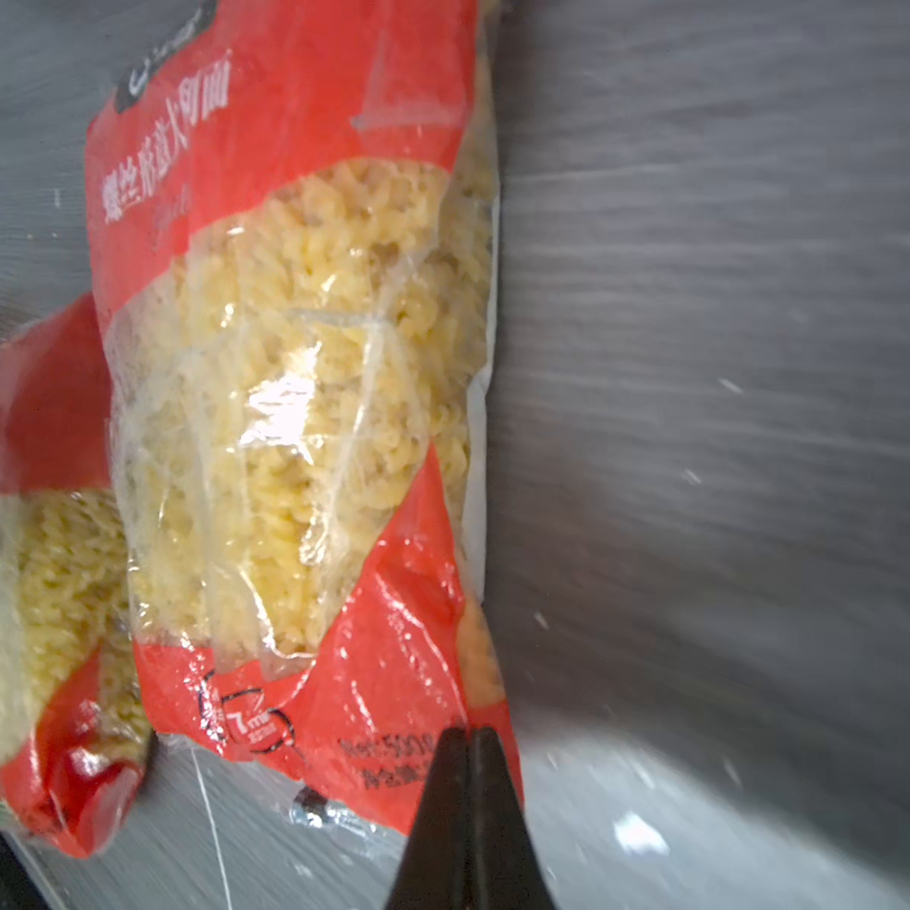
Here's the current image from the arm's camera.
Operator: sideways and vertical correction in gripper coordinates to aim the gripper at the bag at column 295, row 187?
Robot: left 0.036 metres and up 0.087 metres
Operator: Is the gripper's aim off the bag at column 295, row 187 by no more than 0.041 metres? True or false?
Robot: false
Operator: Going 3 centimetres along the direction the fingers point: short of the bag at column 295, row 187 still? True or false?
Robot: true
